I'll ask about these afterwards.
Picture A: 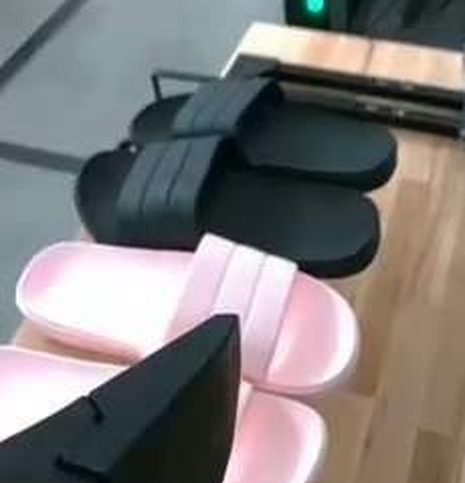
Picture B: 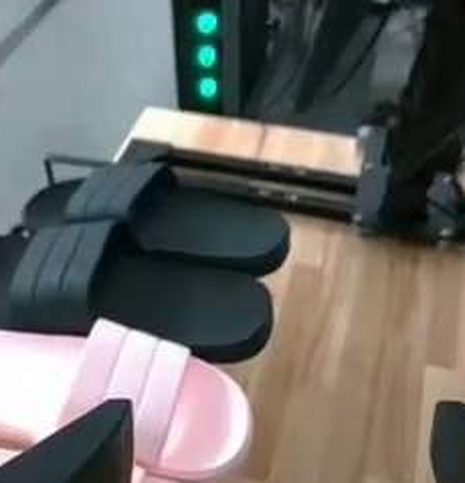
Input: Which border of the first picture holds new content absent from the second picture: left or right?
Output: left
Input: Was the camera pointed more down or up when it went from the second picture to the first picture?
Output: down
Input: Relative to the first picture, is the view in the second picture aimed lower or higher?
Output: higher
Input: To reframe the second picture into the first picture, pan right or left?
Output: left
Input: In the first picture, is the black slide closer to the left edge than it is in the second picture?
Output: no
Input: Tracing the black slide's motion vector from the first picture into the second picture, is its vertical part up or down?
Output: down
